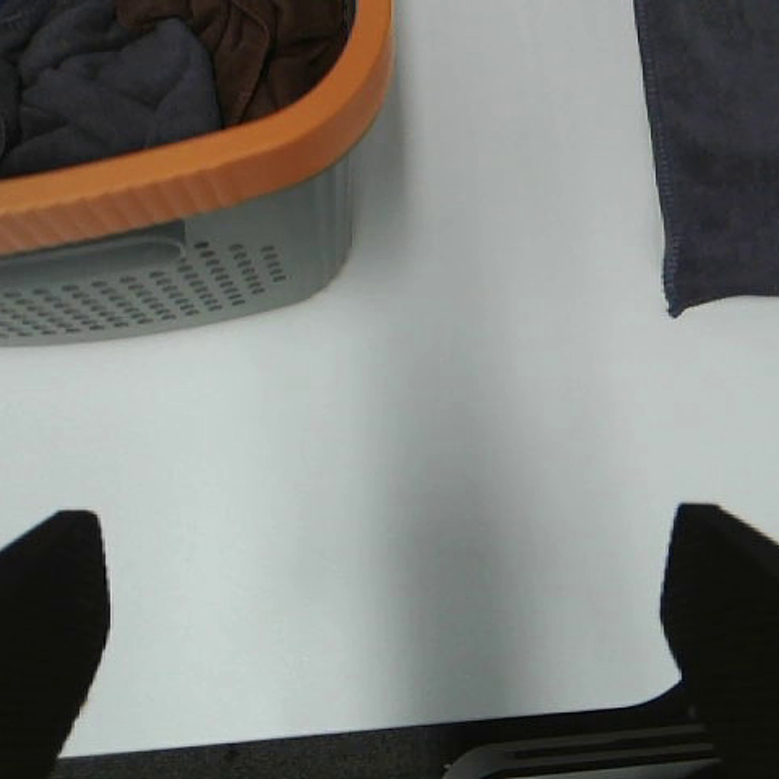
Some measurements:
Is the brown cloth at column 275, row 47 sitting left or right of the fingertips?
Left.
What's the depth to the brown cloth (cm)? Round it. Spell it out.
Thirty-four centimetres.
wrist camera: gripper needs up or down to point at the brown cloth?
Up.
